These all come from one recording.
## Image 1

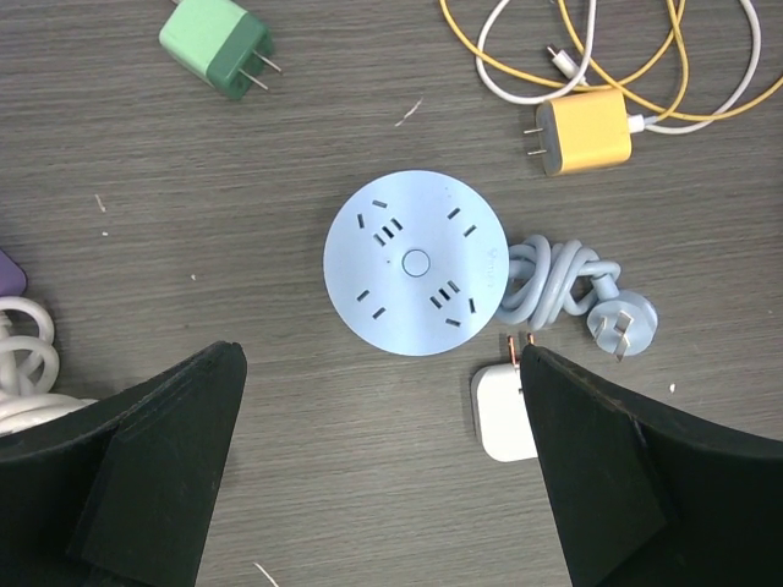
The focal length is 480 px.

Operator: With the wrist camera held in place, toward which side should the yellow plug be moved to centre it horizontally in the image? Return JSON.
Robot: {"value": "left"}
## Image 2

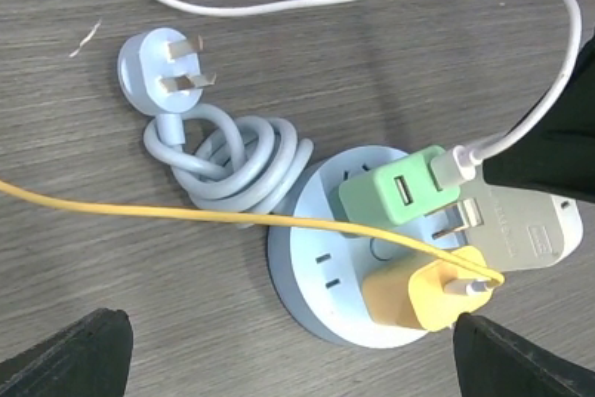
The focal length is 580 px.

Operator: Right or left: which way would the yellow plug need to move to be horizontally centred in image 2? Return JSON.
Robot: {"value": "left"}
